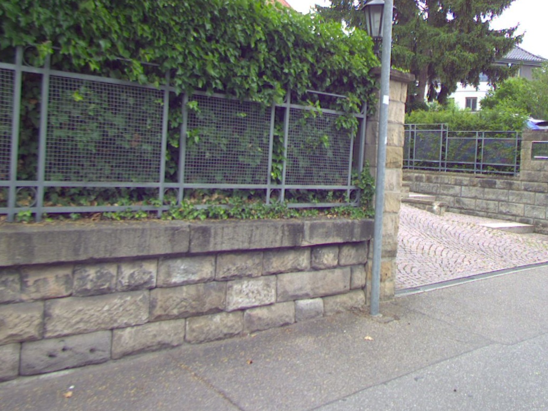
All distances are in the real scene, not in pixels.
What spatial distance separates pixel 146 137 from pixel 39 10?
1.01 metres

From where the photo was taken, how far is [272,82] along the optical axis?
13.5ft

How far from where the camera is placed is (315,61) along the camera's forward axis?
14.5 ft

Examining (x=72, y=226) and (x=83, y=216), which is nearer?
(x=72, y=226)

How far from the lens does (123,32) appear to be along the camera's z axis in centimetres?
338

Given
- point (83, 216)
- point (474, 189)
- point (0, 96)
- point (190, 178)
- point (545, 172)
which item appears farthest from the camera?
point (474, 189)

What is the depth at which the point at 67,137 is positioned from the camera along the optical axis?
331 cm

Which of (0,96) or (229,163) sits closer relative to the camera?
(0,96)

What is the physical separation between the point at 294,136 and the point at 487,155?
8122mm

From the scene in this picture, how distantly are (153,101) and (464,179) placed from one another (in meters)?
9.13

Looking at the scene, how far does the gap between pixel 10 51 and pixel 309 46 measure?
88.6 inches

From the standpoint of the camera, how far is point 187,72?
364 centimetres

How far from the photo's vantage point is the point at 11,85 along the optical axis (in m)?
3.20

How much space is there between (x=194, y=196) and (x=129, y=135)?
68 cm

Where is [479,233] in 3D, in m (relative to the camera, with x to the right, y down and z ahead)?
(3.37, 0.43, 8.65)

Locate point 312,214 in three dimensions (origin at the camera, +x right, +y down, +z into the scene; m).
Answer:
(0.32, 0.07, 4.46)

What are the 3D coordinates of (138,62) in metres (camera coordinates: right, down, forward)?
(-0.89, -0.91, 3.45)

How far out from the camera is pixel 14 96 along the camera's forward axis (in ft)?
10.4

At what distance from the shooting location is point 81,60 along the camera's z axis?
10.7 feet

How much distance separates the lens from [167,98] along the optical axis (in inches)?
143

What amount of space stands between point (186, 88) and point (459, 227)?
640cm

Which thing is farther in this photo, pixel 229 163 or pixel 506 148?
pixel 506 148

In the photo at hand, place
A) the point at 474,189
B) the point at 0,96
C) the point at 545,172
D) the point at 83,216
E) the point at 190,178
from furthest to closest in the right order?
the point at 474,189, the point at 545,172, the point at 190,178, the point at 83,216, the point at 0,96
